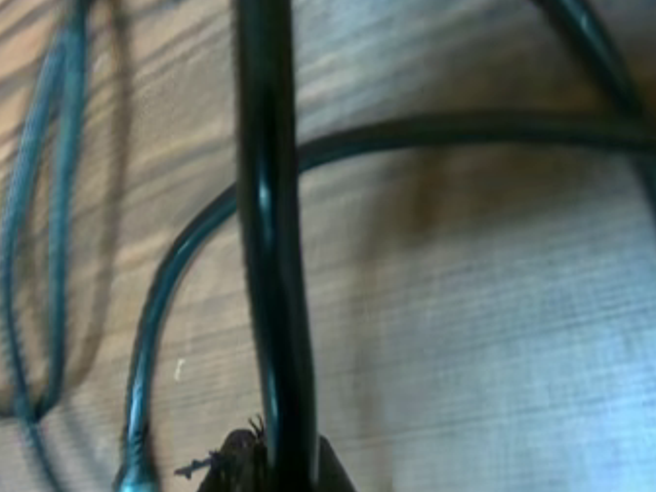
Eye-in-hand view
Q1. How do pixel x=143, y=416 and pixel x=303, y=143 compare, which is closer to the camera?
1) pixel x=143, y=416
2) pixel x=303, y=143
A1. 2) pixel x=303, y=143

Q2. How do pixel x=118, y=467 and pixel x=350, y=407 compare, which is closer to the camera?
1) pixel x=118, y=467
2) pixel x=350, y=407
A2. 2) pixel x=350, y=407

Q3. How do pixel x=16, y=342 and pixel x=492, y=385 compare, which is closer to the camera?
1) pixel x=16, y=342
2) pixel x=492, y=385
A3. 2) pixel x=492, y=385

Q4. For the log: distance between pixel x=118, y=467 and pixel x=16, y=342?
1) 4.3 cm
2) 2.8 cm
3) 6.8 cm
4) 10.7 cm
A4. 1) 4.3 cm

Q5. Depth estimate for pixel x=123, y=246, please.
1) 14.2 cm
2) 26.9 cm
A5. 1) 14.2 cm

